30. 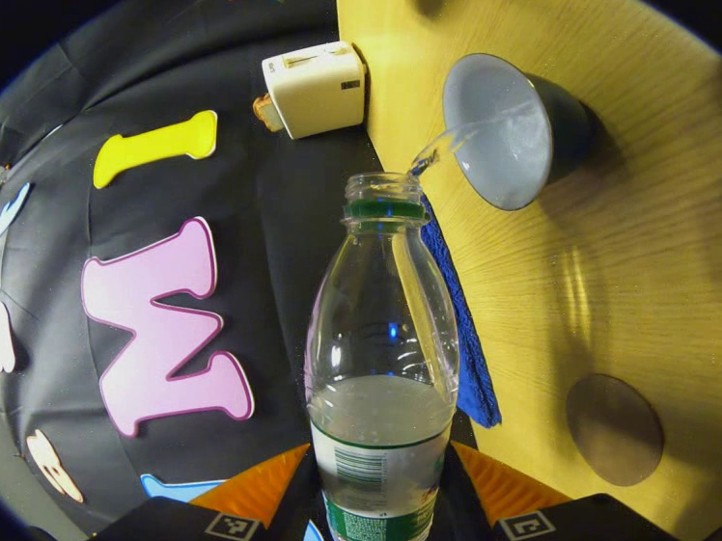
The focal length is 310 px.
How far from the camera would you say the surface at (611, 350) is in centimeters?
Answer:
11.7 cm.
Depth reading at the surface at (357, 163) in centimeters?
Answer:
55.3 cm.
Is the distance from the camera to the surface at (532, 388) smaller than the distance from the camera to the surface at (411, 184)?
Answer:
No.
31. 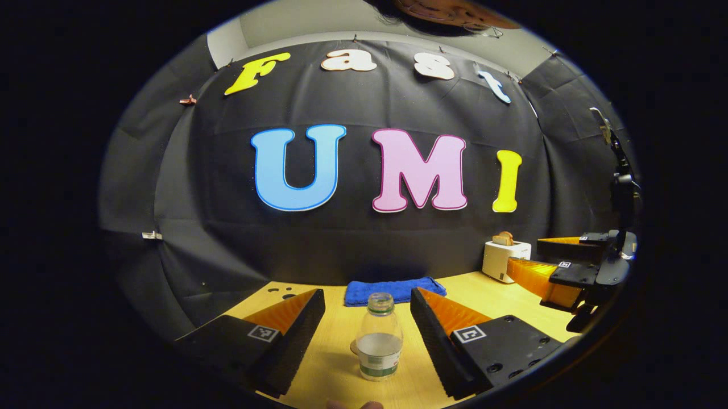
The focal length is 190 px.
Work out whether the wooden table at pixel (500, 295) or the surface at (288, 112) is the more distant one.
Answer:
The surface at (288, 112).
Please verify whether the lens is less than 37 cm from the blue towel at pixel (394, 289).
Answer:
No.
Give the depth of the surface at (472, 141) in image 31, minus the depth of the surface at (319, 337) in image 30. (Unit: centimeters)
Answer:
49.6 cm.
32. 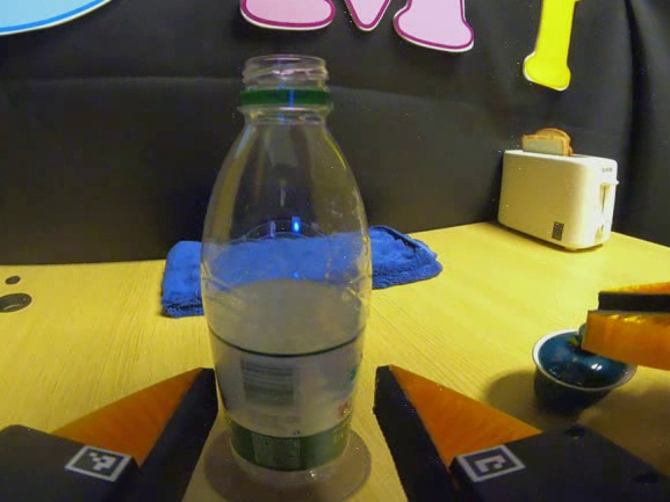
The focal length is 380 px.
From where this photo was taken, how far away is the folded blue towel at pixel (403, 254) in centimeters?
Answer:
47.3 cm.
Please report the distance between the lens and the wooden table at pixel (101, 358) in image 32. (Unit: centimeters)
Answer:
25.6 cm.
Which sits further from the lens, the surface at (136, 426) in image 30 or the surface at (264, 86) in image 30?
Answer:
The surface at (264, 86) in image 30.
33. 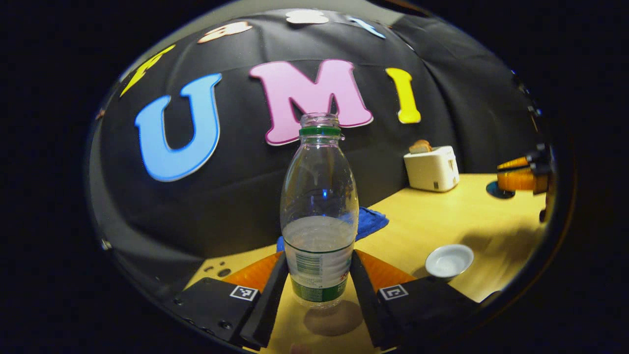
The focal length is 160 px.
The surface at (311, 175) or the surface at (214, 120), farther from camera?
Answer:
The surface at (214, 120).
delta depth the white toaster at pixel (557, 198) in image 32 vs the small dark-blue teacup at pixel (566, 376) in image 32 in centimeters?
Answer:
34.5 cm.
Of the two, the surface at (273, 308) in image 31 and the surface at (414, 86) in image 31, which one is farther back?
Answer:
The surface at (414, 86) in image 31.
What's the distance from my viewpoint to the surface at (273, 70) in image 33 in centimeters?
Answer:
34.8 cm.
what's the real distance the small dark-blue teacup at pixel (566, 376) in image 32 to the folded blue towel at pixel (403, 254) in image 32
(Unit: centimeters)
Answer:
30.1 cm.
